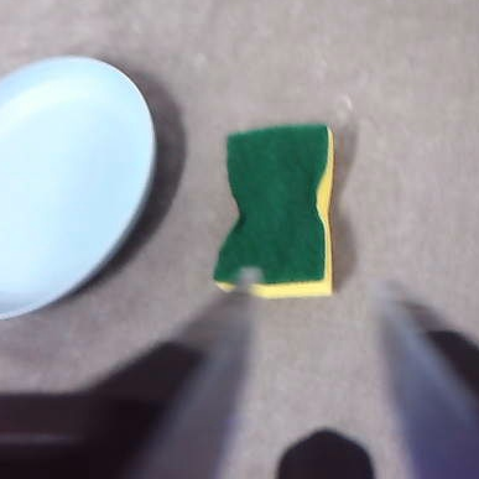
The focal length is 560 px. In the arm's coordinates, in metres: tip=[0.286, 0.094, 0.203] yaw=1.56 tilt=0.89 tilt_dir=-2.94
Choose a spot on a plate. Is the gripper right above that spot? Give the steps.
Plate: at (32, 185)
Going straight down, the gripper lands at: (404, 394)
Offset right in the image ≈ -0.268 m
Offset up in the image ≈ 0.154 m
Image right, in the arm's axes = (cos(yaw), sin(yaw)) = (cos(1.56), sin(1.56)) = (0.011, 1.000)
Image up, in the arm's axes = (-sin(yaw), cos(yaw)) = (-1.000, 0.011)
Move = offset right · image right + offset up · image up = -0.268 · (0.011, 1.000) + 0.154 · (-1.000, 0.011) = (-0.157, -0.266) m
New position = tip + move = (0.286, 0.094) + (-0.157, -0.266) = (0.129, -0.172) m
Distance to move = √((-0.157)² + (-0.266)²) = 0.309 m
Lined up (within 0.02 m)? 0.309 ≥ 0.02, so no
